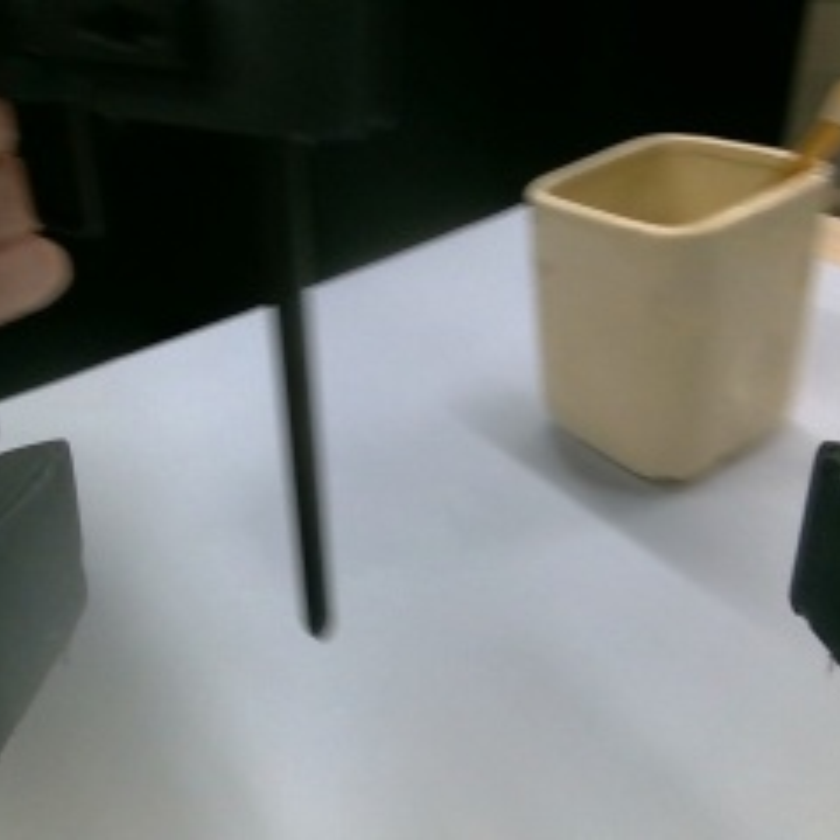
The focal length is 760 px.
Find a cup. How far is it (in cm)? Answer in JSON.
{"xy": [666, 201], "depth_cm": 31.9}
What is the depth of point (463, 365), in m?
0.41
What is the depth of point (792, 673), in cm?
22.7
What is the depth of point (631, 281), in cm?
25.8
